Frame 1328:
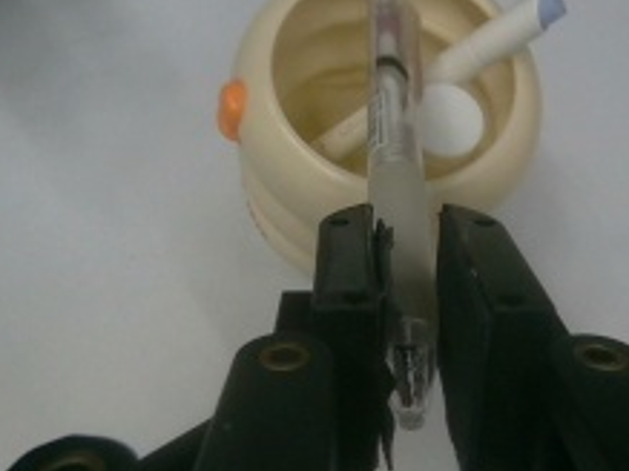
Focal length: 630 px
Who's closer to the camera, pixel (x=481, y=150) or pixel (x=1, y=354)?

pixel (x=481, y=150)

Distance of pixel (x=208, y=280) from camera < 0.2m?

no

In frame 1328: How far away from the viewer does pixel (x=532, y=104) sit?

0.196m

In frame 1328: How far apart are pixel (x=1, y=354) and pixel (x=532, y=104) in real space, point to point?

0.226m

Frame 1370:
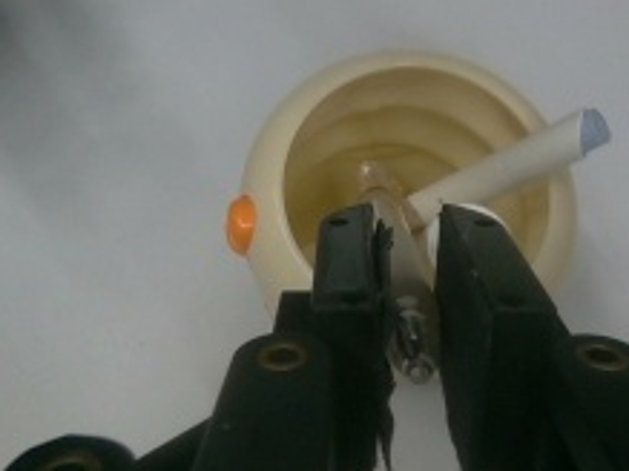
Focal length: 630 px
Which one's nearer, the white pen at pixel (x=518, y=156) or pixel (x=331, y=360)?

pixel (x=331, y=360)

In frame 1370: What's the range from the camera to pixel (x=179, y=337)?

0.264m

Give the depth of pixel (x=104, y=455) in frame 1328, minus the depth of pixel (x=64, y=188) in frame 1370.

-0.219m

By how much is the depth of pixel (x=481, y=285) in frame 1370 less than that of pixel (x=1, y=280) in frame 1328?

0.188m

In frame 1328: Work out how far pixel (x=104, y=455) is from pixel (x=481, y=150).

0.155m

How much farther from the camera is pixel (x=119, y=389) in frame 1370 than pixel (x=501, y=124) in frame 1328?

0.065m

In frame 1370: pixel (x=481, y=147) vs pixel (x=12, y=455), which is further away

pixel (x=12, y=455)

